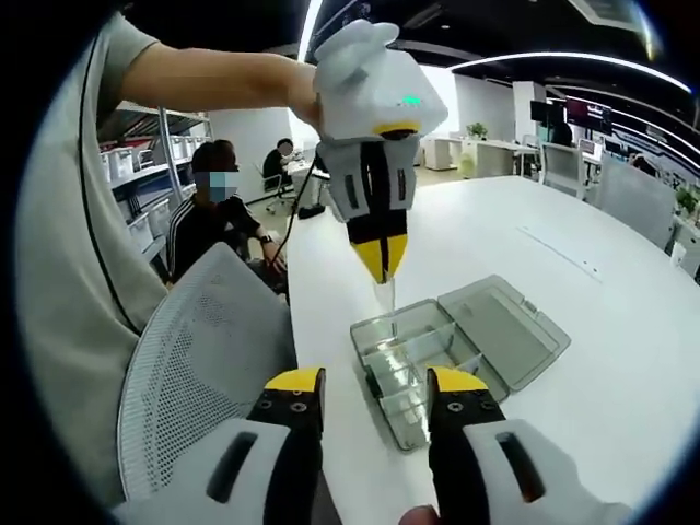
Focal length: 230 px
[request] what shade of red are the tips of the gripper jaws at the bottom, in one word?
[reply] yellow
[request] Estimate how far from the lens the divider near (387,293) is.
[reply] 23.1 centimetres
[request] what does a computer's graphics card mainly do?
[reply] renders images for the display
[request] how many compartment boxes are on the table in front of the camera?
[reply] there's just one.
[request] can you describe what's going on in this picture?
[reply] someone is holding a gripper device over a table in an office, with its tip pointing down at a clear container. other people are seated in the background, and there are shelves along the left side.
